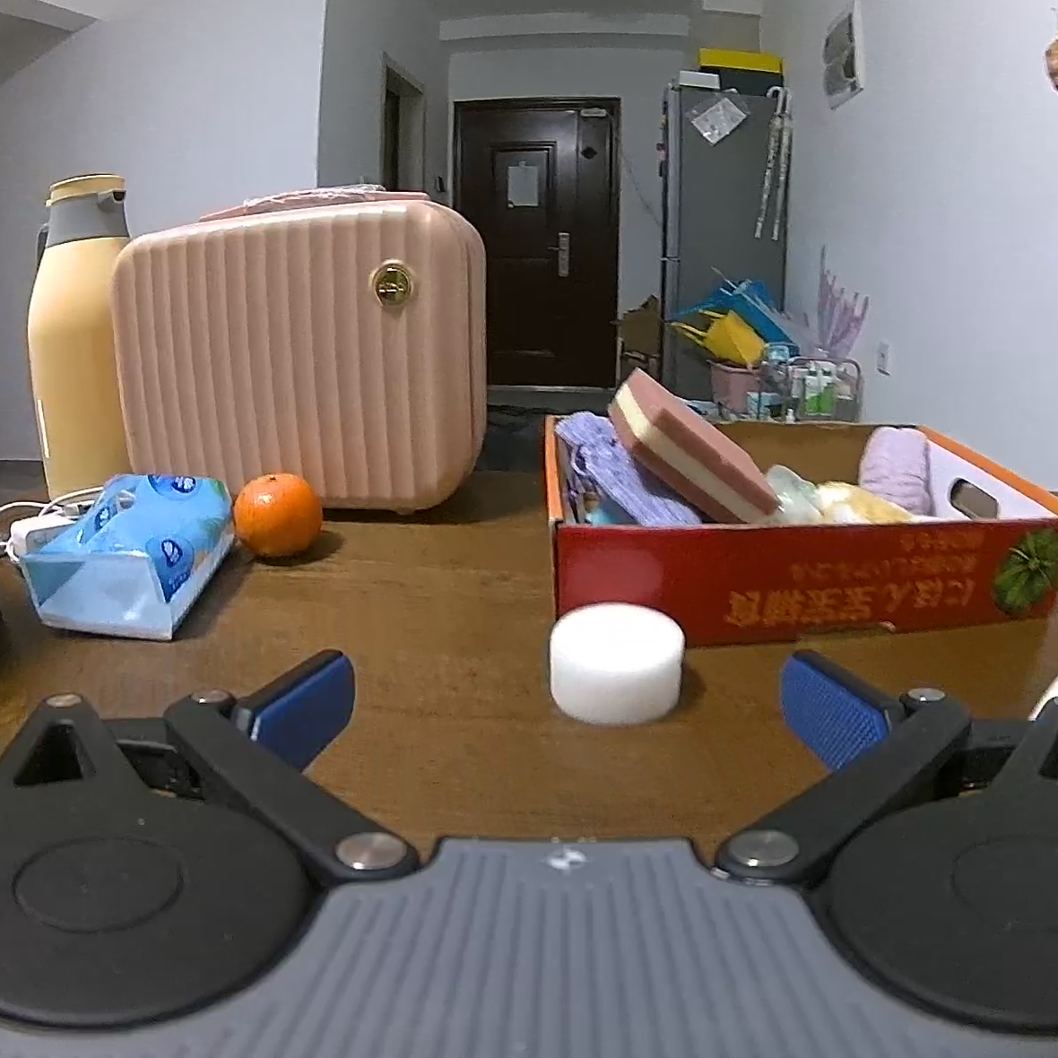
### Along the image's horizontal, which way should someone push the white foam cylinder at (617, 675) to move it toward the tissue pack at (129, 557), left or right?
left

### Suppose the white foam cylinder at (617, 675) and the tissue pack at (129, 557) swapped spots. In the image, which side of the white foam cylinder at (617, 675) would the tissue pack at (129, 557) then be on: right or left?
right

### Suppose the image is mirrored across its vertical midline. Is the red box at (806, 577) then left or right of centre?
left

